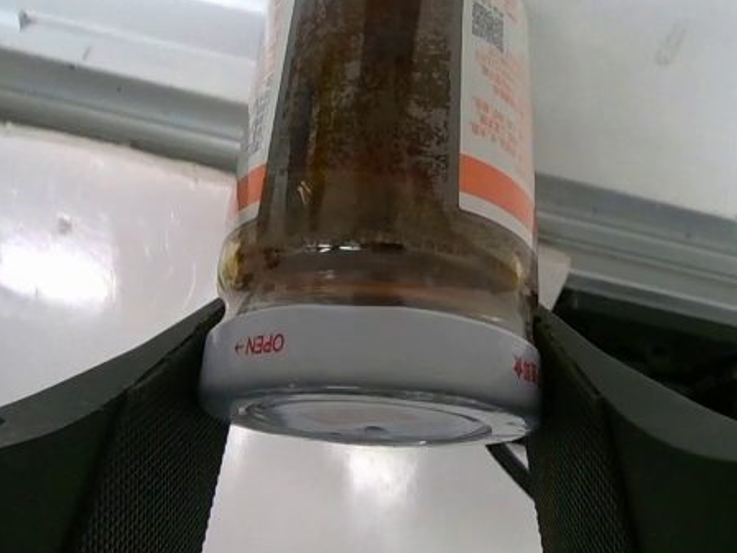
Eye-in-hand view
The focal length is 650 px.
the spot at (x=12, y=392) camera range ... 38.4cm.
proximity winner the spot at (x=198, y=489) vs the spot at (x=334, y=374) ... The spot at (x=334, y=374).
the spot at (x=145, y=175) camera depth ... 26.7cm.
closer to camera (the spot at (x=377, y=0) vs the spot at (x=203, y=9)) ... The spot at (x=377, y=0).
